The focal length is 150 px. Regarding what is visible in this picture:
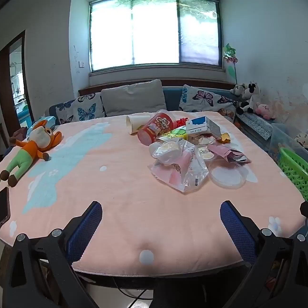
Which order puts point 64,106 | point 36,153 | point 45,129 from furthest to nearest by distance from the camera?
point 64,106
point 45,129
point 36,153

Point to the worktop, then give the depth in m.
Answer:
(121, 208), 0.252 m

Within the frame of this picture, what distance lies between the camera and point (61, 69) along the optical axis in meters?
1.258

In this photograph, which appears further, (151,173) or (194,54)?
(194,54)

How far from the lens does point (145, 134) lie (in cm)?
42.2

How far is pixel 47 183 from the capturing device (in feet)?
1.033

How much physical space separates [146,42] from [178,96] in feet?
3.949

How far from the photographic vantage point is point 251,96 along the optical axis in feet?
3.797

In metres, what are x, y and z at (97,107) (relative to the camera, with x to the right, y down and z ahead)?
(-0.559, -0.460, 1.324)

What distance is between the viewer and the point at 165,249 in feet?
0.593

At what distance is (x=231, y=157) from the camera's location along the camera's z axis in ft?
1.030

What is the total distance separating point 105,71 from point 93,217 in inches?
88.92

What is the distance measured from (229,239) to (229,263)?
0.139 feet

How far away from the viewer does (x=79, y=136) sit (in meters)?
0.560

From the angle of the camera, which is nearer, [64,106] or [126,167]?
[126,167]

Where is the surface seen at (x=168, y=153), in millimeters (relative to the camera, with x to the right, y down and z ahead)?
(30, -2, 303)

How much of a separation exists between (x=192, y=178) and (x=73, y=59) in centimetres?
192.0

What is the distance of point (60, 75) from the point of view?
4.263 ft
